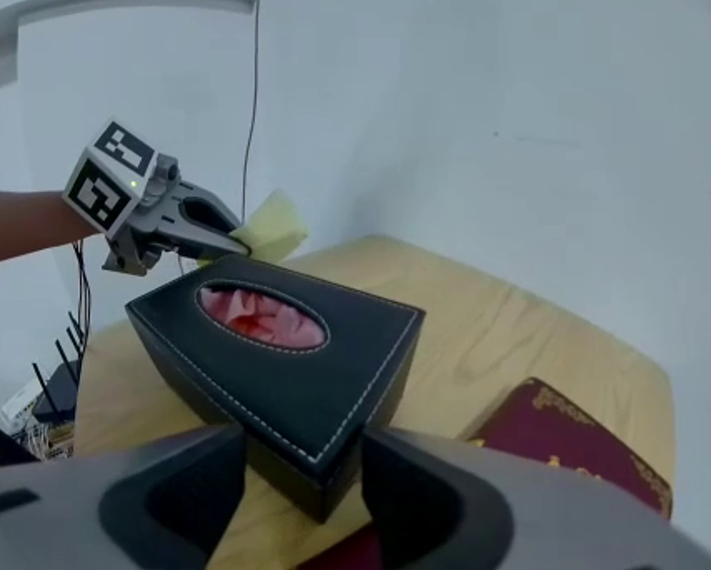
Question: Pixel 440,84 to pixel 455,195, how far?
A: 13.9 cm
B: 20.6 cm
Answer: B

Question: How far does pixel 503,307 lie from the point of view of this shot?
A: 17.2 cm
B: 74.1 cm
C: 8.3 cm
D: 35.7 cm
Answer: D

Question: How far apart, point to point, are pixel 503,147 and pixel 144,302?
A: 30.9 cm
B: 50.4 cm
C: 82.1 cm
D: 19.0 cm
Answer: B

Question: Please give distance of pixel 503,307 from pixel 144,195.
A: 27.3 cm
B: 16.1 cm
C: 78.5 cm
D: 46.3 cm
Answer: D

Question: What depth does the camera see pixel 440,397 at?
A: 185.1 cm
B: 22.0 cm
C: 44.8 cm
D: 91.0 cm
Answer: B

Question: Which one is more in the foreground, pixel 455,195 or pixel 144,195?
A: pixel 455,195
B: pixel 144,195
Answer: B

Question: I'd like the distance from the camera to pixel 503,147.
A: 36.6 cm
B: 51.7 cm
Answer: A

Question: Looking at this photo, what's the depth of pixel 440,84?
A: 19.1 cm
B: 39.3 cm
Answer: B

